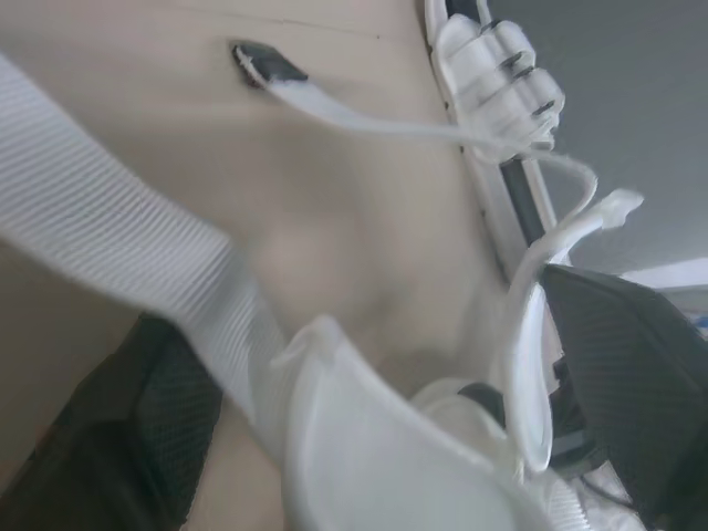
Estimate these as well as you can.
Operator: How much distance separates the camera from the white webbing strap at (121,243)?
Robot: 0.070 metres
